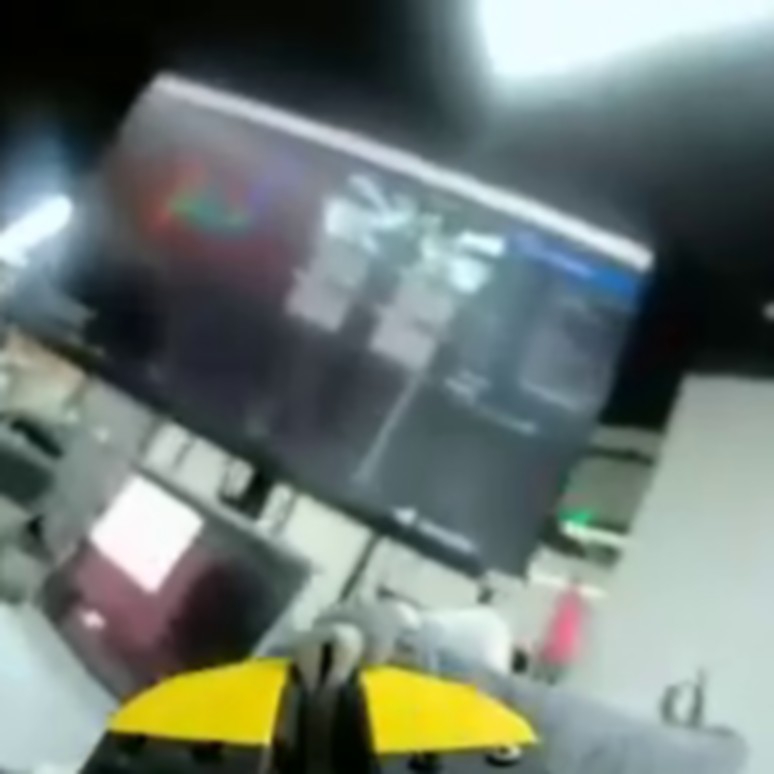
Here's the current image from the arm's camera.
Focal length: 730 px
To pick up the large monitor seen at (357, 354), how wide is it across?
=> 341 millimeters.
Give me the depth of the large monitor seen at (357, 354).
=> 672 millimeters.
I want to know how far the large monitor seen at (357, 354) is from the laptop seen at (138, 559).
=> 317 millimeters.
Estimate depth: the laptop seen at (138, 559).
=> 724 millimeters.
